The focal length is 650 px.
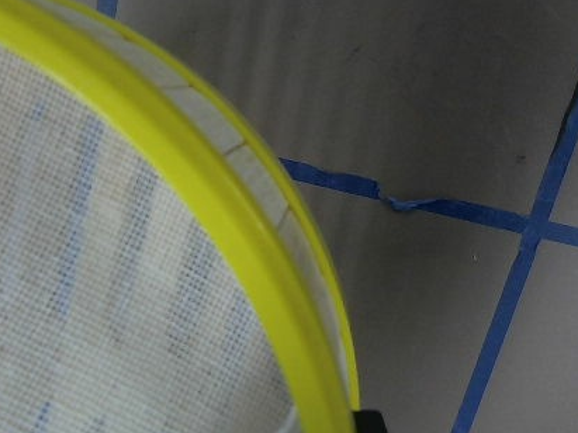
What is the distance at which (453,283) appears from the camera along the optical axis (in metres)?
0.345

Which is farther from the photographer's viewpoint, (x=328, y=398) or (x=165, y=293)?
(x=165, y=293)

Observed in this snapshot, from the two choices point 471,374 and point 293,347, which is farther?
point 471,374

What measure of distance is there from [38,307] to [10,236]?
0.055 ft

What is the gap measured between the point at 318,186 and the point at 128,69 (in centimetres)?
23.7

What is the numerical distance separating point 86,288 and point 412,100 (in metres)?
0.217

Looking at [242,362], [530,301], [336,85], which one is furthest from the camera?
[530,301]

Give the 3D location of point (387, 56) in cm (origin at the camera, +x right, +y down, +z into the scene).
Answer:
(4.7, -7.6, 31.3)

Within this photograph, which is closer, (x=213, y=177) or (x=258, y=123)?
(x=213, y=177)

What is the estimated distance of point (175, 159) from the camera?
94mm

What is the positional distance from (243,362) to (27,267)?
52 mm

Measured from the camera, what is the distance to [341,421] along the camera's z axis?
105mm

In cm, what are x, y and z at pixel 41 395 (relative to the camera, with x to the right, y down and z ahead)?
(-5.6, 4.1, 14.8)

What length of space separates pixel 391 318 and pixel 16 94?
260 mm

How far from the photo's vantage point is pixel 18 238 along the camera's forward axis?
14.1 centimetres

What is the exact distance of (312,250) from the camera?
126 mm

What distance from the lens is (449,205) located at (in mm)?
333

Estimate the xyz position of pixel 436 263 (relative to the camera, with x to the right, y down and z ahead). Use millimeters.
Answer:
(77, 25, 342)

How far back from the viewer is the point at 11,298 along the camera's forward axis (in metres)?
0.144

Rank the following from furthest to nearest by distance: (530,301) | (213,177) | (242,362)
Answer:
(530,301) → (242,362) → (213,177)

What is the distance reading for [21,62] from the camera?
12.6 centimetres

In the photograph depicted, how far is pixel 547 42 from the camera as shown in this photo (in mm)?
308

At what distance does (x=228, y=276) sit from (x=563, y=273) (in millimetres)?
260
